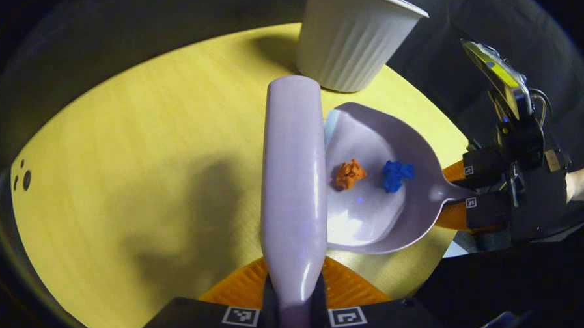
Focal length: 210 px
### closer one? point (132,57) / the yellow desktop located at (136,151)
the yellow desktop located at (136,151)

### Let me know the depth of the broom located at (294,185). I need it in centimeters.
11.1 cm

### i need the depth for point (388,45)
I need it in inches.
8.7 in

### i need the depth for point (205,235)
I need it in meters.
0.199 m

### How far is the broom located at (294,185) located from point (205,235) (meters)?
0.148 m

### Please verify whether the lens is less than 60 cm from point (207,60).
yep

